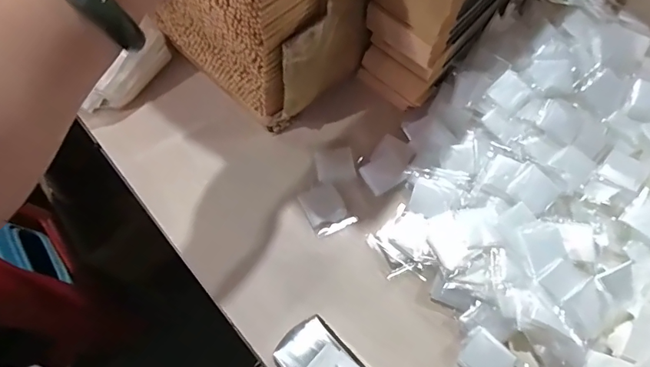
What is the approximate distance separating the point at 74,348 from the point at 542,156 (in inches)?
35.73

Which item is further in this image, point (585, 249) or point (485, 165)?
point (485, 165)

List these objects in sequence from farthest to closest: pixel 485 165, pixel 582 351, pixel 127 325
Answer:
pixel 127 325
pixel 485 165
pixel 582 351

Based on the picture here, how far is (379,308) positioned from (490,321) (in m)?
0.101

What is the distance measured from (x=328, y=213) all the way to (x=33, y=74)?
0.916 ft

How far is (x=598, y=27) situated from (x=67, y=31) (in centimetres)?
50.4

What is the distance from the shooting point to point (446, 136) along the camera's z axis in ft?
1.533

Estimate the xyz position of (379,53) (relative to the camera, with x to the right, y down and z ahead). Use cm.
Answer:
(5.9, -13.8, 46.8)

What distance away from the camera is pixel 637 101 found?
1.467 feet

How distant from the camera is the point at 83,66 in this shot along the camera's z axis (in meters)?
0.261

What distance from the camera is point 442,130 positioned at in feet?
1.550

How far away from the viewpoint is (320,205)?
1.495 ft

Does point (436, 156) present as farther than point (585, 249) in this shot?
Yes

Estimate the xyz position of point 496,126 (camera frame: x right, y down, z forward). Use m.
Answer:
(0.178, -0.058, 0.446)

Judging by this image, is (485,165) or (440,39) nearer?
(440,39)

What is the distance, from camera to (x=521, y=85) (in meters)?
0.456

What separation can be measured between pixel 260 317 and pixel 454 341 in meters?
0.179

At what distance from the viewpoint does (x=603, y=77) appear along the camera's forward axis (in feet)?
1.499

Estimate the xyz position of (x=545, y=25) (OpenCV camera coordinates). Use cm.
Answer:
(25.0, -17.8, 48.7)

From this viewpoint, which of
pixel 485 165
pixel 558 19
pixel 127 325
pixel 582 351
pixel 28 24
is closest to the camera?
pixel 28 24

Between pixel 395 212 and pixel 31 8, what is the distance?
1.078ft

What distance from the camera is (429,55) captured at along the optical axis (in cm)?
40.2

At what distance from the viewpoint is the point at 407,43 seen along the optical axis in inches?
16.18
